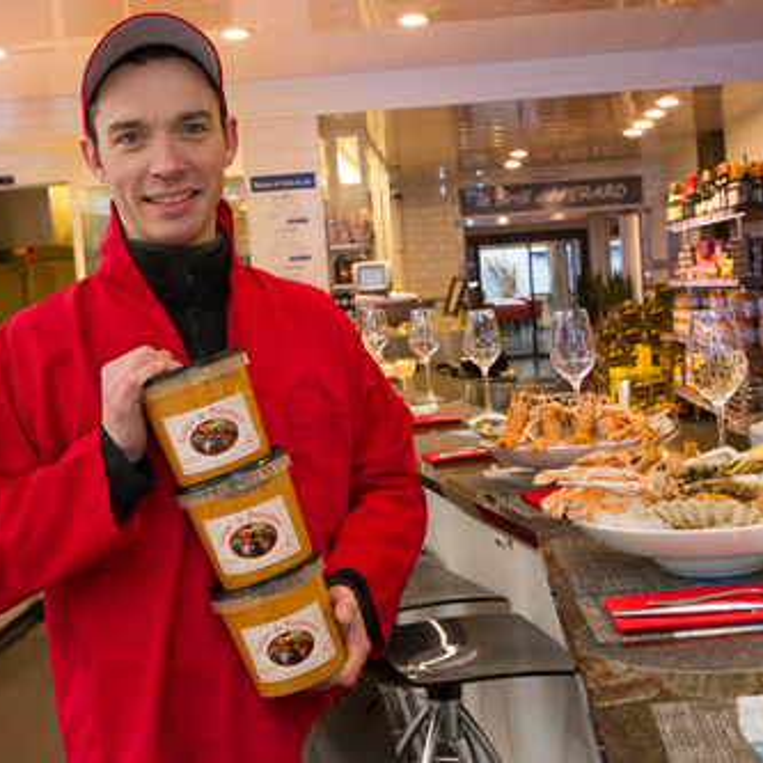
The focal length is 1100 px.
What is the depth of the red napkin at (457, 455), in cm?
256.1
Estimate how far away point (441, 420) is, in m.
3.42
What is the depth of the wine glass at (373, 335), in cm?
419.1
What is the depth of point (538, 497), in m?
1.96
